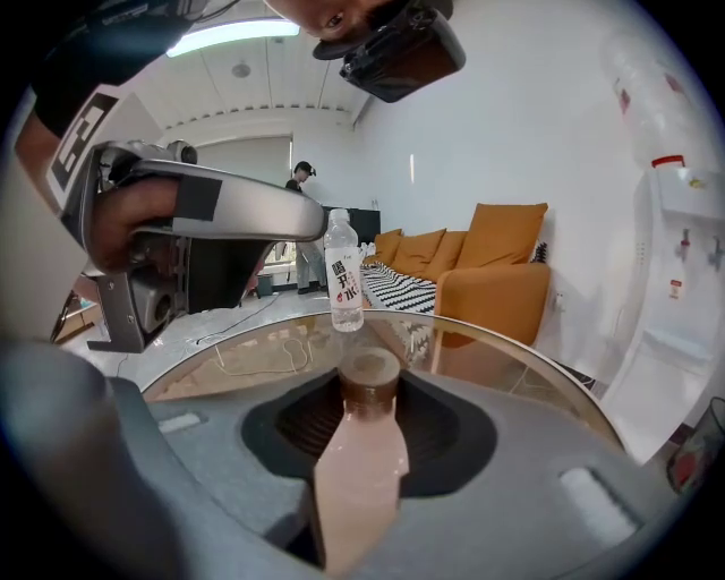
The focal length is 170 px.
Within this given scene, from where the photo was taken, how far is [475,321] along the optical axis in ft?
1.253

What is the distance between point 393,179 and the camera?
1.753 meters

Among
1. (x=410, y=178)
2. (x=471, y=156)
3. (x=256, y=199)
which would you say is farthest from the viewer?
(x=410, y=178)

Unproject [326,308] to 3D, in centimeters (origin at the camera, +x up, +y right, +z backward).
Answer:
(-25.8, -43.0, -186.8)

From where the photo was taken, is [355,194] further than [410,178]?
Yes

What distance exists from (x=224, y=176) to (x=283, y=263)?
9.690ft

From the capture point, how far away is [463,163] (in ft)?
3.021

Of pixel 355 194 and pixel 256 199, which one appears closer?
pixel 256 199

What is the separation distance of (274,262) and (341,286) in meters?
2.881

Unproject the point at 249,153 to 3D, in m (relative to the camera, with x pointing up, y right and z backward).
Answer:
(2.236, -1.949, -2.114)

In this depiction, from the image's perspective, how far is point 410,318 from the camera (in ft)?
1.274

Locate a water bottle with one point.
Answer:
(343,271)

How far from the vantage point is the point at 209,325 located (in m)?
1.411

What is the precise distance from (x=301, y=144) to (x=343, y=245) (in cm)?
316.7

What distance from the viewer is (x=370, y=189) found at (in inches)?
91.80

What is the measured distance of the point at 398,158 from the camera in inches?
62.38

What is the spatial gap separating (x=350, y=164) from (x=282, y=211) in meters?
3.192

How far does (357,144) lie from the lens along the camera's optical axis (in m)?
2.491
